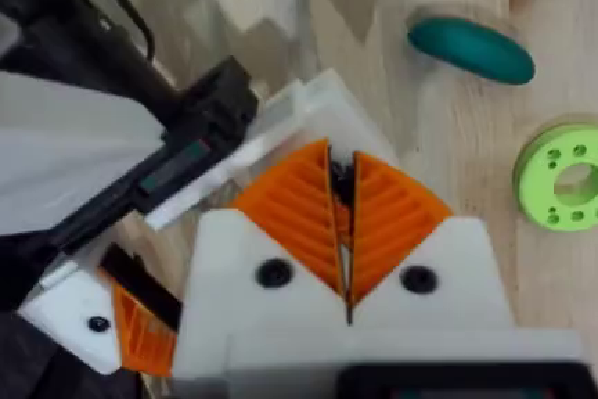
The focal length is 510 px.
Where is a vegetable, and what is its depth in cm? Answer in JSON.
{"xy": [471, 47], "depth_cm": 33.2}
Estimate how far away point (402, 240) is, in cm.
15.2
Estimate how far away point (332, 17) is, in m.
0.35
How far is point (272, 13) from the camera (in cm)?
35.0
